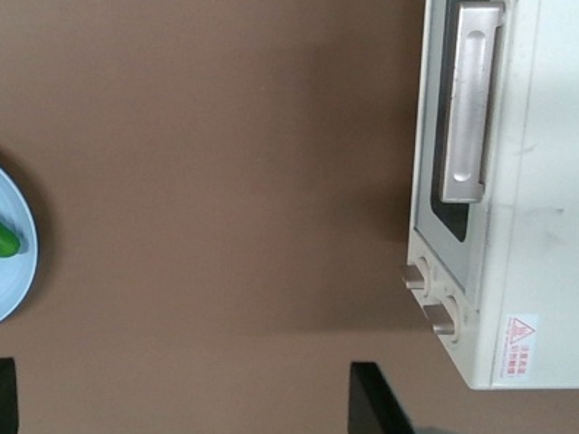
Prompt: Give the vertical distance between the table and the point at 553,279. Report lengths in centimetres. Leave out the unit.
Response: 21.0

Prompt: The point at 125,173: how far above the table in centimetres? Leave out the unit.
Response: 0.0

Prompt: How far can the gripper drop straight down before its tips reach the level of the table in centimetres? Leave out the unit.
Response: 42.0

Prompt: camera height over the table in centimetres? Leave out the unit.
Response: 55.4

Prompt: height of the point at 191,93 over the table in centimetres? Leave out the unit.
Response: 0.0

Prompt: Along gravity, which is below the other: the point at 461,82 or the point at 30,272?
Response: point at 30,272

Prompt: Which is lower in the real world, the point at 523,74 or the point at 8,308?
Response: point at 8,308

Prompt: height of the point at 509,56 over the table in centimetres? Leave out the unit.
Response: 20.5

